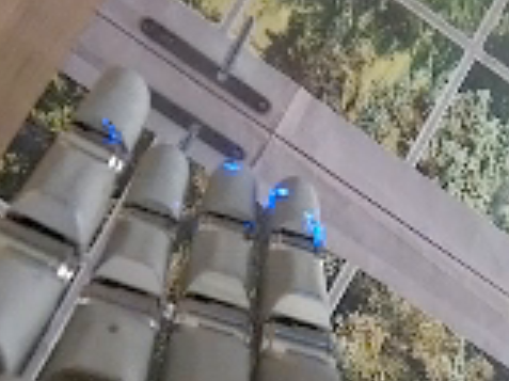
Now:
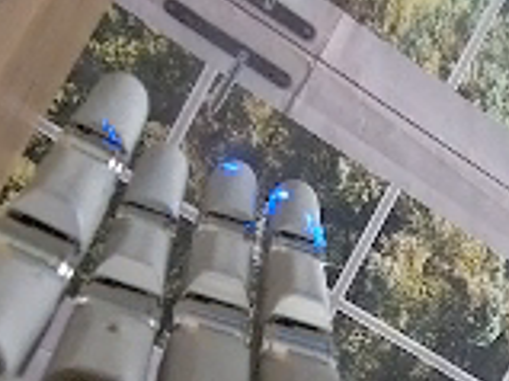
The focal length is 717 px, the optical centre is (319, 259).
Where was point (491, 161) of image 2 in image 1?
[450, 239]
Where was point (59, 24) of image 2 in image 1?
out of view
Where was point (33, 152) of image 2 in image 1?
out of view
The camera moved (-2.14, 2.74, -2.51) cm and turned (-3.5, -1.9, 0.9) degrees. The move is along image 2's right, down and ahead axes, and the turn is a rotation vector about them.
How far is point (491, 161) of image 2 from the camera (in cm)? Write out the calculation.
Same point in image 1: (450, 239)
Lens distortion: small, but non-square pixels can throw off triangulation
Depth by eye ≈ 69.5 cm
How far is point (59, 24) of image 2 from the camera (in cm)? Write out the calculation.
Same point in image 1: out of view, so can't triangulate
Depth by eye ≈ 50.9 cm
